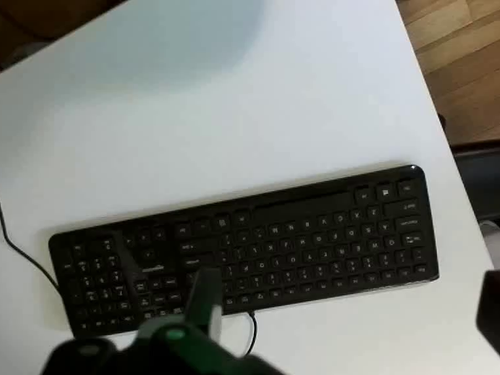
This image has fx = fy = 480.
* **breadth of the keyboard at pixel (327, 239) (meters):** 0.137
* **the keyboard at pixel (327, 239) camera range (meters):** 0.553
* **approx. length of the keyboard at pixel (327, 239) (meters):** 0.450
